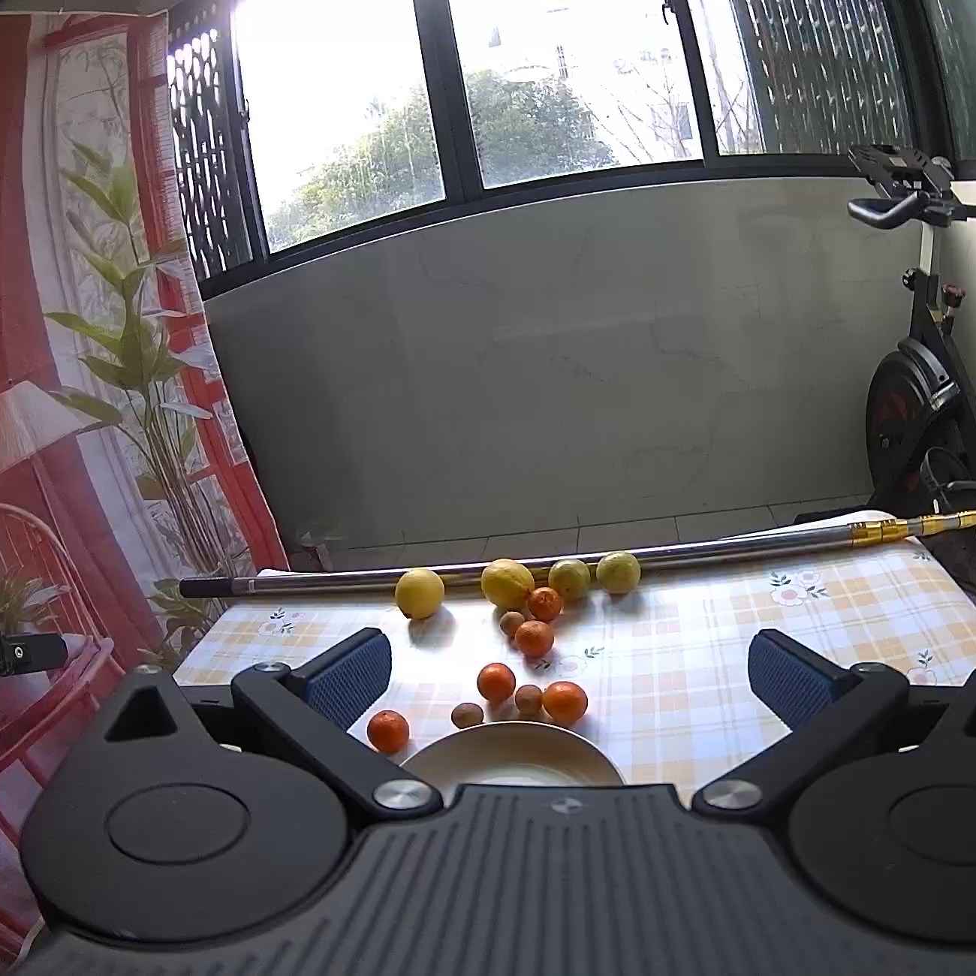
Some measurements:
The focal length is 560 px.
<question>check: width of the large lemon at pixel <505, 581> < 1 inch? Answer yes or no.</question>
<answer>no</answer>
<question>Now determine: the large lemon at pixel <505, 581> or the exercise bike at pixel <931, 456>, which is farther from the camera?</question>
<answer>exercise bike</answer>
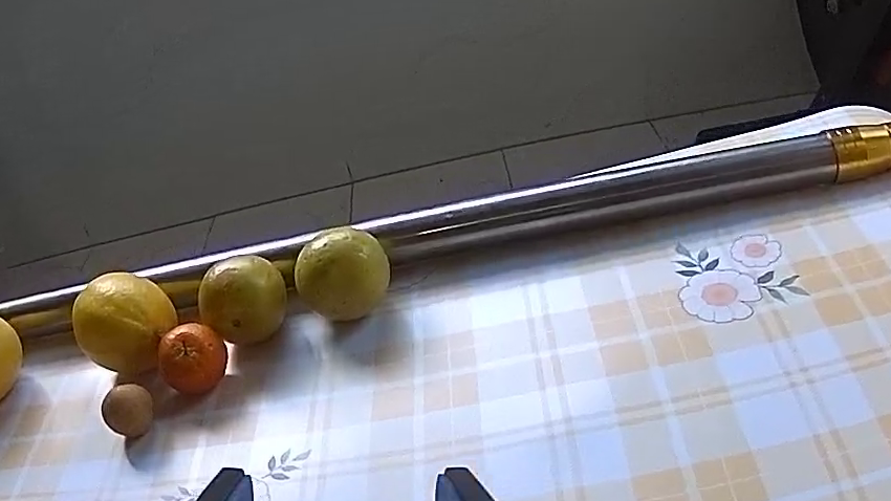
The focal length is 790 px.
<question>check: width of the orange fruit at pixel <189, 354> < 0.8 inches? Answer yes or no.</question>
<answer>no</answer>
